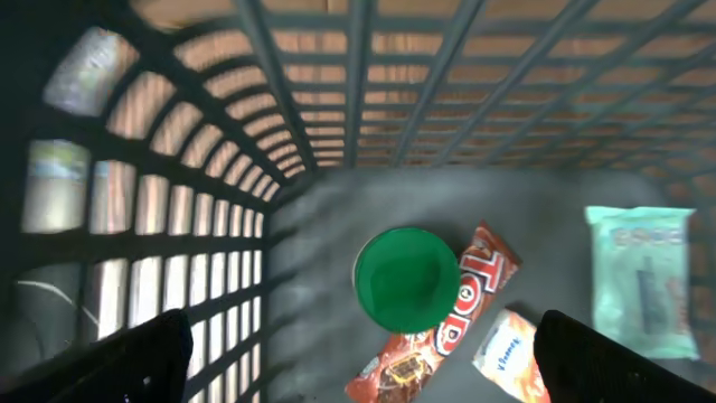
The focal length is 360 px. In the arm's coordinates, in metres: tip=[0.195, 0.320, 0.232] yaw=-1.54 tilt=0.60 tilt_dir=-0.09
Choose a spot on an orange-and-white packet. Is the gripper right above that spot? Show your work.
Orange-and-white packet: pixel (509, 353)
Going straight down, the gripper lands at: (338, 276)
Gap right in the picture ≈ 0.129 m
Gap up in the picture ≈ -0.054 m
Picture right, in the arm's axes = (cos(yaw), sin(yaw)) = (cos(-1.54), sin(-1.54)) = (0.031, -1.000)
Picture up, in the arm's axes = (-sin(yaw), cos(yaw)) = (1.000, 0.031)
Move = gap right × picture right + gap up × picture up = 0.129 × (0.031, -1.000) + (-0.054) × (1.000, 0.031) = (-0.050, -0.131) m
New position = tip + move = (0.195, 0.320) + (-0.050, -0.131) = (0.145, 0.189) m
Distance to move = √((-0.050)² + (-0.131)²) = 0.140 m
Lined up (within 0.02 m)? 0.140 ≥ 0.02, so no
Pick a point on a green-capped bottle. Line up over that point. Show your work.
Green-capped bottle: pixel (407, 278)
Going straight down, the gripper lands at: (338, 276)
Gap right in the picture ≈ 0.040 m
Gap up in the picture ≈ 0.005 m
Picture right, in the arm's axes = (cos(yaw), sin(yaw)) = (cos(-1.54), sin(-1.54)) = (0.031, -1.000)
Picture up, in the arm's axes = (-sin(yaw), cos(yaw)) = (1.000, 0.031)
Move = gap right × picture right + gap up × picture up = 0.040 × (0.031, -1.000) + 0.005 × (1.000, 0.031) = (0.006, -0.040) m
New position = tip + move = (0.195, 0.320) + (0.006, -0.040) = (0.201, 0.280) m
Distance to move = √(0.006² + (-0.040)²) = 0.040 m
Lined up before the move (within 0.02 m)? 0.040 ≥ 0.02, so no
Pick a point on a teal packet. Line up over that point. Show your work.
Teal packet: pixel (638, 279)
Going straight down, the gripper lands at: (338, 276)
Gap right in the picture ≈ 0.239 m
Gap up in the picture ≈ 0.001 m
Picture right, in the arm's axes = (cos(yaw), sin(yaw)) = (cos(-1.54), sin(-1.54)) = (0.031, -1.000)
Picture up, in the arm's axes = (-sin(yaw), cos(yaw)) = (1.000, 0.031)
Move = gap right × picture right + gap up × picture up = 0.239 × (0.031, -1.000) + 0.001 × (1.000, 0.031) = (0.008, -0.239) m
New position = tip + move = (0.195, 0.320) + (0.008, -0.239) = (0.203, 0.081) m
Distance to move = √(0.008² + (-0.239)²) = 0.239 m
Lined up before the move (within 0.02 m)? 0.239 ≥ 0.02, so no
